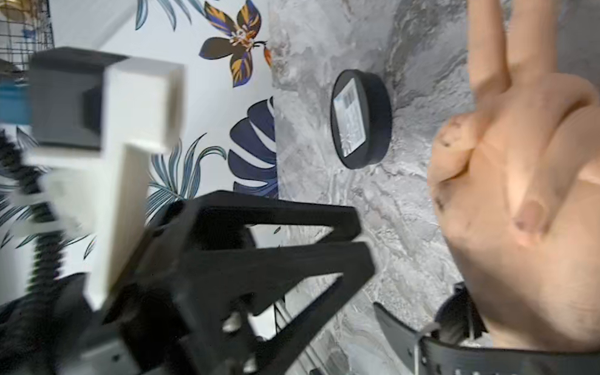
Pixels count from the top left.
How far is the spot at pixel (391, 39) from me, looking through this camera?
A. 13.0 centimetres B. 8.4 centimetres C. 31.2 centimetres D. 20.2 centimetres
C. 31.2 centimetres
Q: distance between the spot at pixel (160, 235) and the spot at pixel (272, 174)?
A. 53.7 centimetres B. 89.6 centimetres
A. 53.7 centimetres
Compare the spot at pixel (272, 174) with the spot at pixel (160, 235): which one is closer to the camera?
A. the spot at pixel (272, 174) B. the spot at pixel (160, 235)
B. the spot at pixel (160, 235)
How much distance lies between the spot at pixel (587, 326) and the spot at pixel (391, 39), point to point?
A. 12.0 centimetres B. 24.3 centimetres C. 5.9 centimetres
B. 24.3 centimetres
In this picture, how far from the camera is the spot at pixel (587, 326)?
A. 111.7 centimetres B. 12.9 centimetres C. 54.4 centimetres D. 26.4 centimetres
B. 12.9 centimetres
